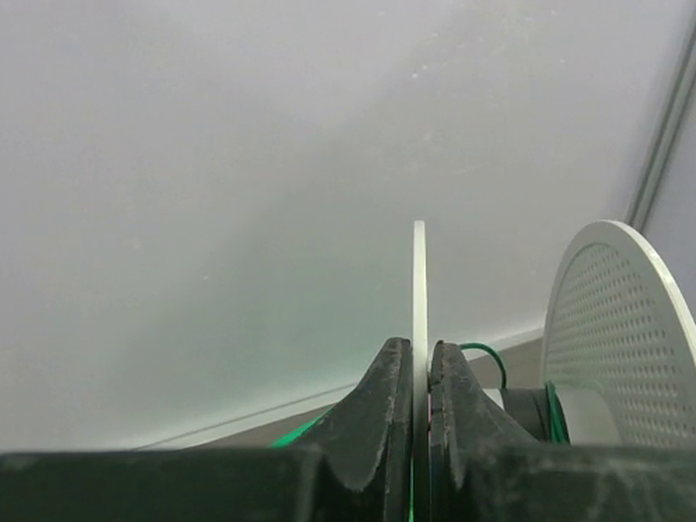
the spot at 188,87 depth beyond the spot at 678,363 = 48.6 cm
the spot at 119,63 range from camera = 59.1 cm
Euclidean the spot at 128,391–the spot at 639,340 = 73.0 cm
sensor-to-spot at 376,11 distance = 65.1 cm
distance camera to the spot at 639,340 = 16.0 cm
the spot at 128,391 range from camera = 78.5 cm
depth at the spot at 203,251 = 72.3 cm
